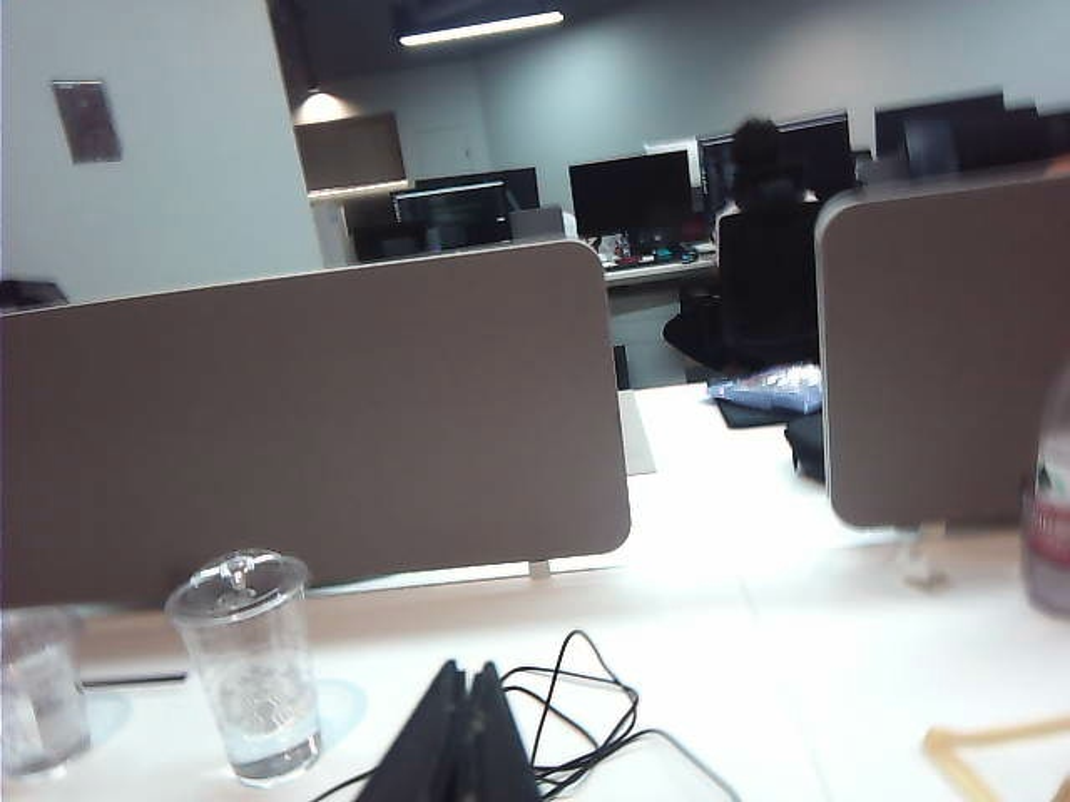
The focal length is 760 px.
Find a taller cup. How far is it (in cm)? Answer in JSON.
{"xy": [236, 614], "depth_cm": 50.3}
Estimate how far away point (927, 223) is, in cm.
67.8
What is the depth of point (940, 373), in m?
0.717
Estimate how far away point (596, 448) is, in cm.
75.0
